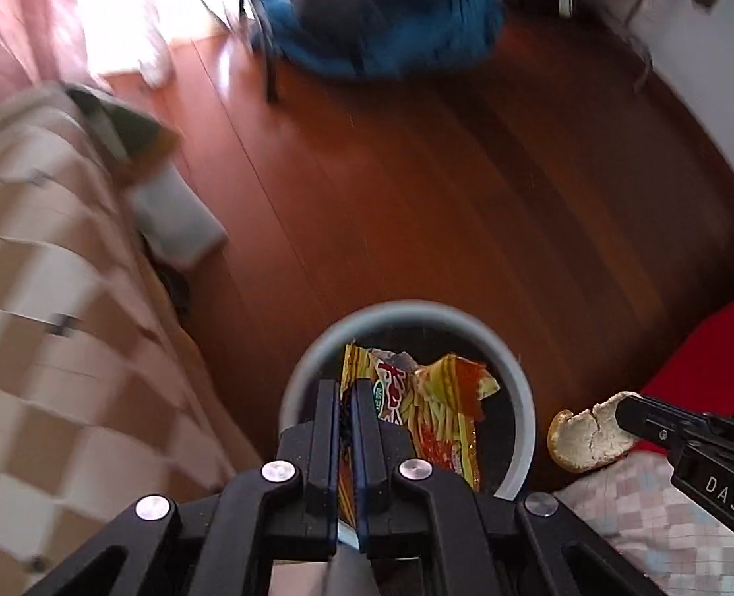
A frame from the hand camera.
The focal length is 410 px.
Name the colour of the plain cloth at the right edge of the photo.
Red

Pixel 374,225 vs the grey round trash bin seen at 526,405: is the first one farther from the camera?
Yes

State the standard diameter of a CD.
12 centimetres

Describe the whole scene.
The camera looks down at a wooden floor, where a round bin holds a brightly coloured snack packet below a black gripper. Checked fabric hangs on the left, and a second gripper on the right holds a piece of peel. Some blue fabric is visible at the top.

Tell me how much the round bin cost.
I can't tell the bin's price from a photo.

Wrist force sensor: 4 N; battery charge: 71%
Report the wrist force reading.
4 N

